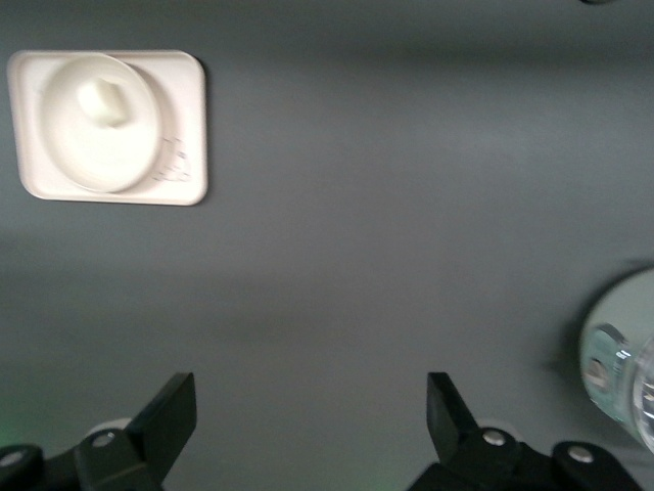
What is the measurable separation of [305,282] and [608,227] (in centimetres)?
44.5

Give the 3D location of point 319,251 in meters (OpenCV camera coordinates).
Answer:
(-0.016, 0.006, 0.607)

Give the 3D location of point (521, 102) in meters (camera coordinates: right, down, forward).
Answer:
(0.263, -0.197, 0.537)

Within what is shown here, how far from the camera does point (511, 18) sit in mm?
521

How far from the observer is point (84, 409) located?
2.317ft

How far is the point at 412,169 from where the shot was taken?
0.569 m

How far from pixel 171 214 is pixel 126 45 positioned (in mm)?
257

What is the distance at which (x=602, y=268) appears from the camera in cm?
56.5

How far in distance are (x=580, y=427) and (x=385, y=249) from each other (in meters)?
0.415

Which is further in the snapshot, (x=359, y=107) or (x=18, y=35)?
(x=18, y=35)

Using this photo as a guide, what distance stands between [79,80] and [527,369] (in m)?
0.820

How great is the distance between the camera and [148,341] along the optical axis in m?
0.667

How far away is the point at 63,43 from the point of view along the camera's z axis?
59.5cm

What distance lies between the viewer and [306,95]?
1.864 feet

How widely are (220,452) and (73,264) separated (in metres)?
0.411

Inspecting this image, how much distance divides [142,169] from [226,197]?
0.139 meters

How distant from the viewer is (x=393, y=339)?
0.619 m

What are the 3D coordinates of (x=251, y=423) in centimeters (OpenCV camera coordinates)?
(-13.3, 30.3, 67.5)

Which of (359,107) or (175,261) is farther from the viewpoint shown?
(175,261)

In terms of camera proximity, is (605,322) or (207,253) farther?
(207,253)

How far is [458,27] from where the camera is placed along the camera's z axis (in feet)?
1.740
